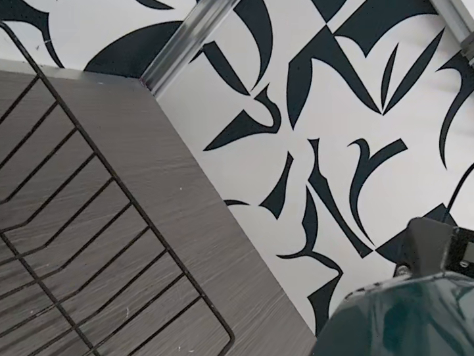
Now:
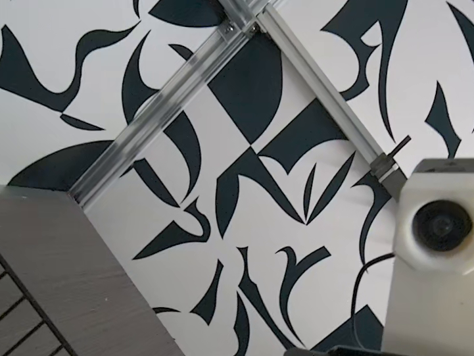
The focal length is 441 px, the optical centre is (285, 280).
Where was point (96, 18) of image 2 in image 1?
out of view
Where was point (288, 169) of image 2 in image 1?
[366, 51]
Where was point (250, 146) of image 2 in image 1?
[326, 24]
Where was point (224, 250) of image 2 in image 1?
[294, 142]
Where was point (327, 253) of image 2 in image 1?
[404, 146]
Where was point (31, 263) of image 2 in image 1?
[112, 150]
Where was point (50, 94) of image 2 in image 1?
out of view
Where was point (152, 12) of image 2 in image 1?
out of view
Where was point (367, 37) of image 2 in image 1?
out of view
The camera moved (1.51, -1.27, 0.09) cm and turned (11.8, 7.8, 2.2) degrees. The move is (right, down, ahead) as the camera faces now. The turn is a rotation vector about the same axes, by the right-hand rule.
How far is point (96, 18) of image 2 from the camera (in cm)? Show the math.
Match in image 1: out of view, so can't triangulate
Depth ≈ 56.2 cm
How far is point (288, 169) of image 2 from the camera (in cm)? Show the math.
Match in image 1: (366, 51)
Lens distortion: small, but non-square pixels can throw off triangulation
Depth ≈ 76.6 cm
